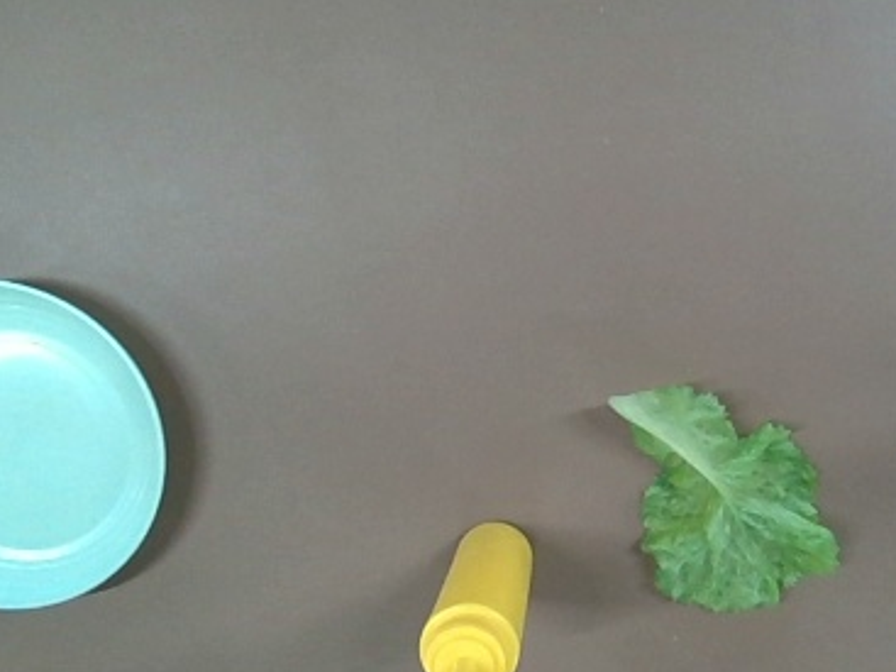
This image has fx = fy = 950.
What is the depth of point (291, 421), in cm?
57.4
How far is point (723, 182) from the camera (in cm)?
55.1
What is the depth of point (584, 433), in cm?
57.5
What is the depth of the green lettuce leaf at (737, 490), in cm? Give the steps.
Actual size ≈ 10.9 cm
Edges: (642, 512), (816, 473)
Apparent size = √((816 - 642)² + (512 - 473)²) = 178 px
Depth = focal length · actual size / apparent size = 950 · 10.9 / 178 = 58.2 cm
